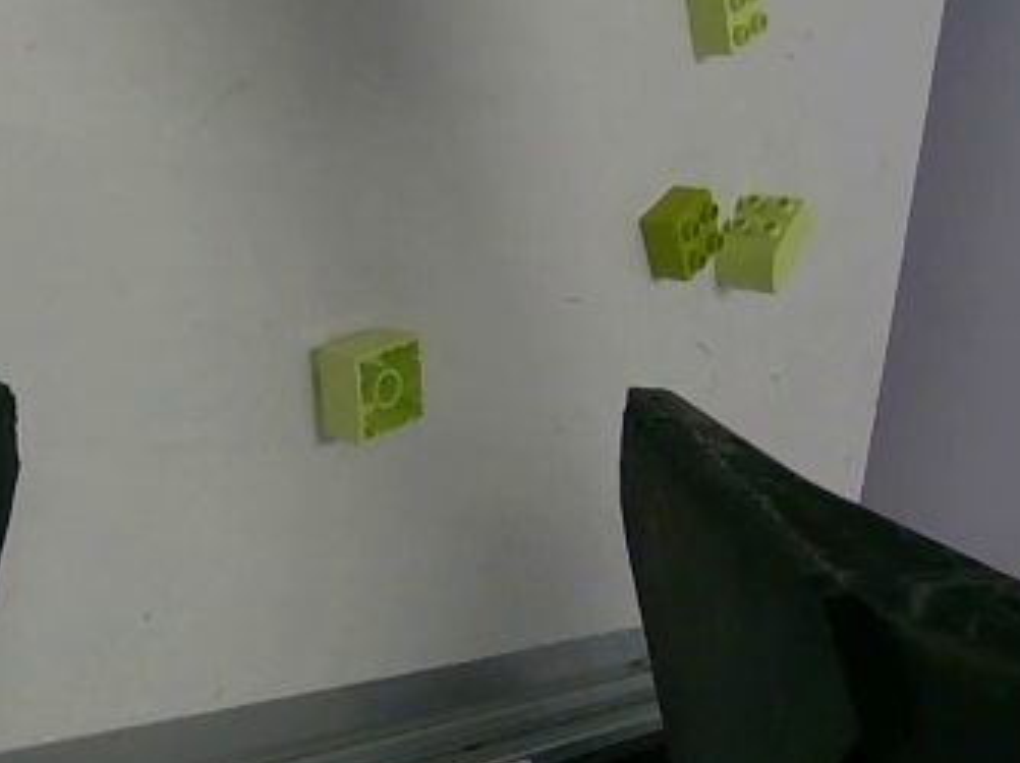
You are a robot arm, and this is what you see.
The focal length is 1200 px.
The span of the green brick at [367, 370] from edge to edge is 3.6 cm.
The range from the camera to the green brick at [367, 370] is 41.2 cm.
